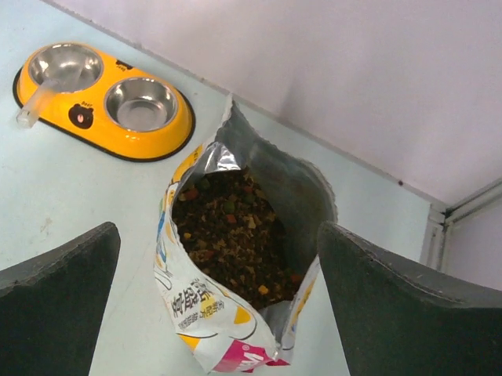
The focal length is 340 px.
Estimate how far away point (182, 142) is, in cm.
66.7
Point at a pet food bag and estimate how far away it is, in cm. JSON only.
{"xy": [238, 337], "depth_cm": 29.7}
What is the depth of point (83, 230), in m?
0.55
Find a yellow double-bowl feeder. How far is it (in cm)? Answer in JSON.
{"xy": [116, 107], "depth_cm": 66.7}
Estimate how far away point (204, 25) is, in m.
0.69
